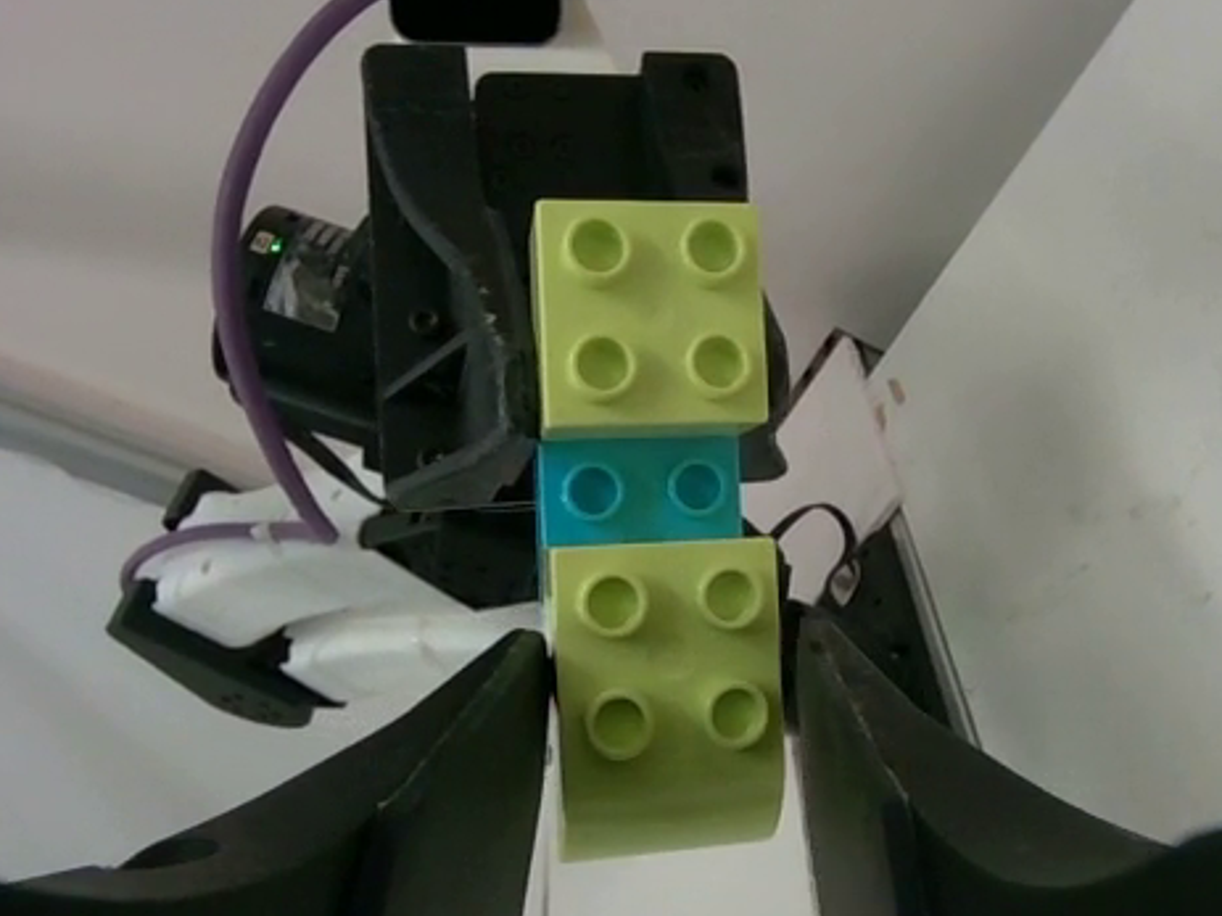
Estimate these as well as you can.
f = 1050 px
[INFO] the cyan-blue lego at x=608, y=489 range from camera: 0.146 metres.
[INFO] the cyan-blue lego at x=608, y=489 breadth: 0.014 metres.
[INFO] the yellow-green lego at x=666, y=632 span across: 0.029 metres.
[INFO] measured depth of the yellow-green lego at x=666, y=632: 0.138 metres.
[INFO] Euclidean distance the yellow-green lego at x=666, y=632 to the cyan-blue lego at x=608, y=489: 0.022 metres.
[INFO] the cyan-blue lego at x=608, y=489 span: 0.028 metres.
